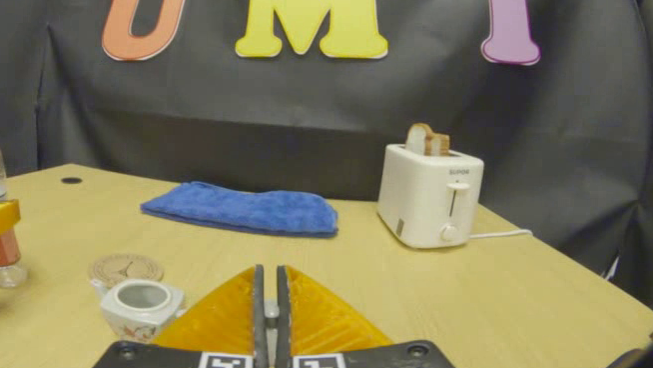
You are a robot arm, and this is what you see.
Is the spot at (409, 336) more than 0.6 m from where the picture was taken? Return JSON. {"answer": false}
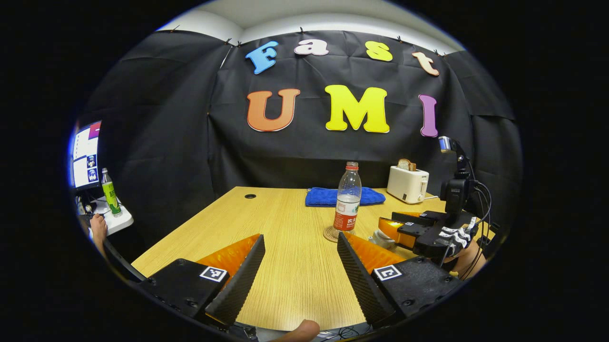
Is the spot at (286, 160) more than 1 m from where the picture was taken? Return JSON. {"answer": false}
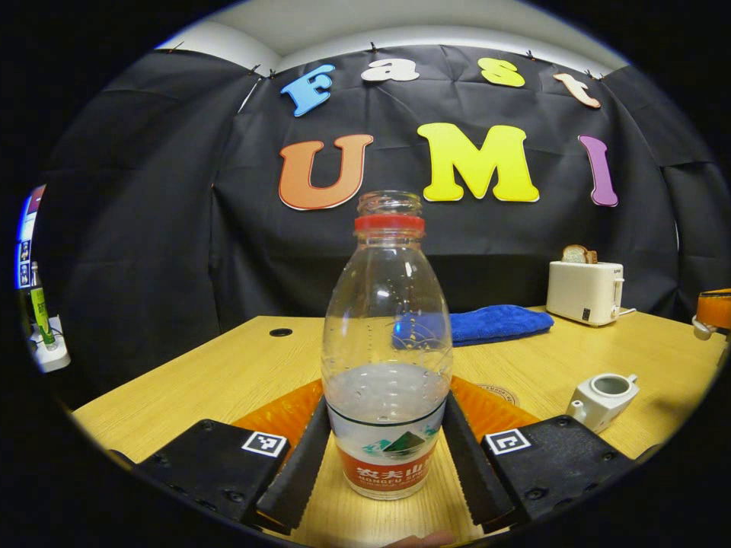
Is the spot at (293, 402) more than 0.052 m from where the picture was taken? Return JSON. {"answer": true}
